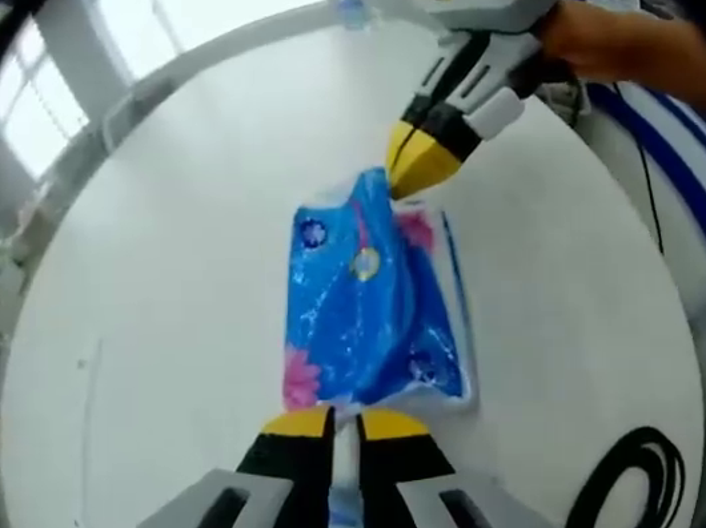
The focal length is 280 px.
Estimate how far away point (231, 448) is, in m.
0.143
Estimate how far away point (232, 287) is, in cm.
20.6
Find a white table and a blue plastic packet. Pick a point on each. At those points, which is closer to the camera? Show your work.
White table: pixel (144, 307), depth ≈ 22.1 cm
Blue plastic packet: pixel (364, 307), depth ≈ 14.4 cm
Comparison: 14.4 < 22.1
Answer: blue plastic packet
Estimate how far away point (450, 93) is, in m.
0.130
